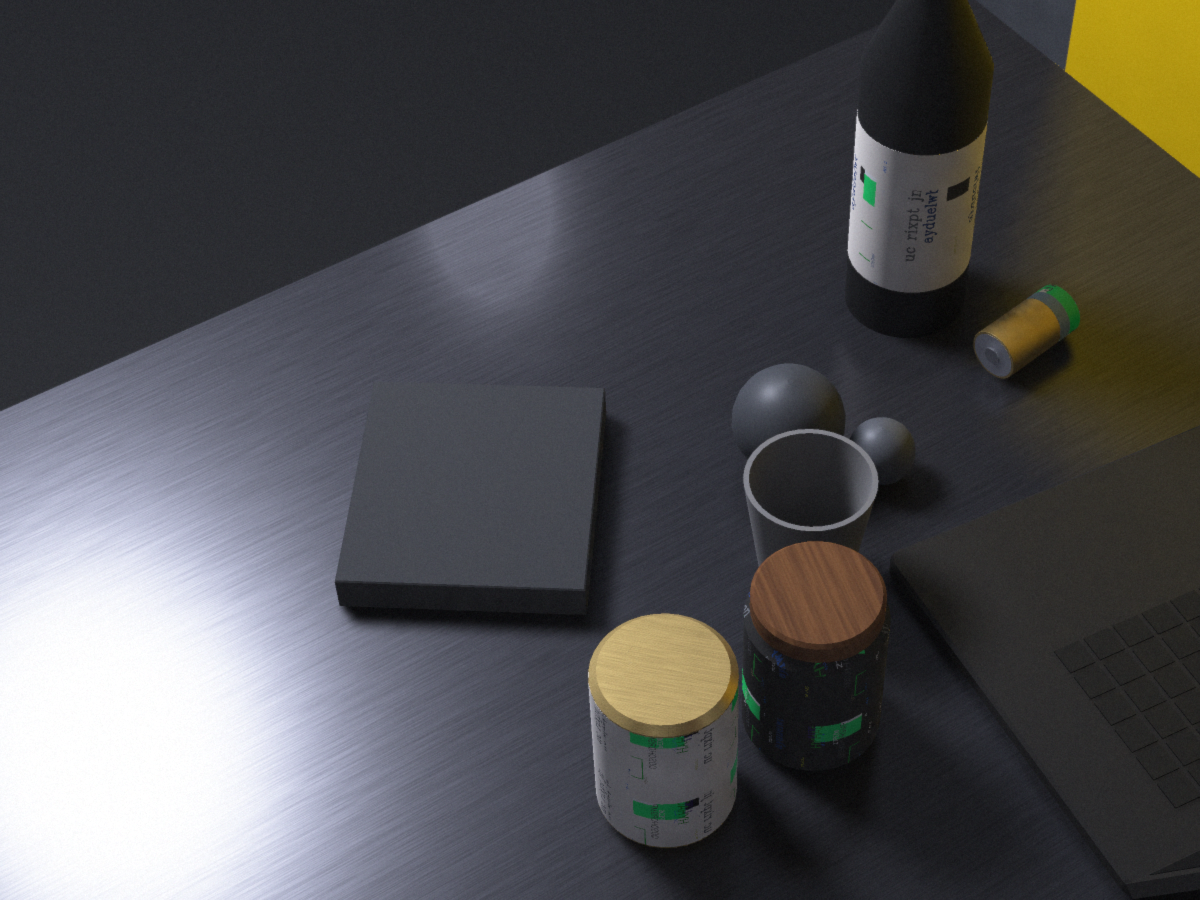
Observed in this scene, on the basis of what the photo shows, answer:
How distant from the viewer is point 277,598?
48.17 inches

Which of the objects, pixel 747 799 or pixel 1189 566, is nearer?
pixel 747 799

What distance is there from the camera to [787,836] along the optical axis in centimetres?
110.8

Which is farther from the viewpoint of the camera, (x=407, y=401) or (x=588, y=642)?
(x=407, y=401)

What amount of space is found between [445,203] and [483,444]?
63.71 inches

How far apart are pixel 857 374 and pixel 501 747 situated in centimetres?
34.3

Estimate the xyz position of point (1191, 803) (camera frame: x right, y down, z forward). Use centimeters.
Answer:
(30.4, 18.2, 109.8)

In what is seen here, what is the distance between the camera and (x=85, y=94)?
3023 mm

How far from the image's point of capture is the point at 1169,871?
104.1cm

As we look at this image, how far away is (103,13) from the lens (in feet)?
10.324

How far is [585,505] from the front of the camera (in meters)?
1.230

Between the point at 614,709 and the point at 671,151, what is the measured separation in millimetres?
548

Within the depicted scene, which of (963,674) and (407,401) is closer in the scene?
(963,674)

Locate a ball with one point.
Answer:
[785, 405]

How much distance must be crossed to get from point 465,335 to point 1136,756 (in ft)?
1.627

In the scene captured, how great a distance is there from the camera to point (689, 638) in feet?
3.471

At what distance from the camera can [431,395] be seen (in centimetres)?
129.2

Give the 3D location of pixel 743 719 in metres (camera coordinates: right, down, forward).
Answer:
(0.077, 0.144, 1.145)
